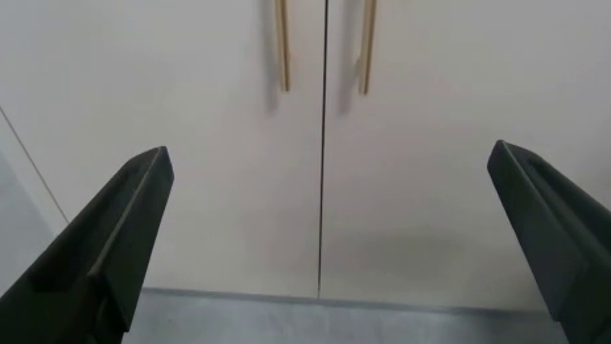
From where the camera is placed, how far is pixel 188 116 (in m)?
0.479

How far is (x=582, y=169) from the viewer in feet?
1.673

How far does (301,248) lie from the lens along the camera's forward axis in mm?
629

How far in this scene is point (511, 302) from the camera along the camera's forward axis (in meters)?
0.718

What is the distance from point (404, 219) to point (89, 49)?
422 mm

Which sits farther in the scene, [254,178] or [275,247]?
[275,247]

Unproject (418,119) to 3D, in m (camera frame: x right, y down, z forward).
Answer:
(0.121, -0.057, 0.467)

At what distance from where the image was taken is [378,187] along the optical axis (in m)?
0.541

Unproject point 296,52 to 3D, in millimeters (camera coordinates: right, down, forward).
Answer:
(-9, -116, 418)

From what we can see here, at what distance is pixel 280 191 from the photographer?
551 mm

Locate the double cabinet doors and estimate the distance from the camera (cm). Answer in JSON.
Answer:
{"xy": [434, 132], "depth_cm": 47.8}

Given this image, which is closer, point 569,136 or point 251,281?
point 569,136

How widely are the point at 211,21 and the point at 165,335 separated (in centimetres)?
60.3

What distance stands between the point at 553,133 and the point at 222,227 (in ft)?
1.404

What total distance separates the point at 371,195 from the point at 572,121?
235 millimetres

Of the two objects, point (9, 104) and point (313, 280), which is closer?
point (9, 104)

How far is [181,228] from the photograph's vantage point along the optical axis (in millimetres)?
613

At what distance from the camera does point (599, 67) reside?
418 millimetres
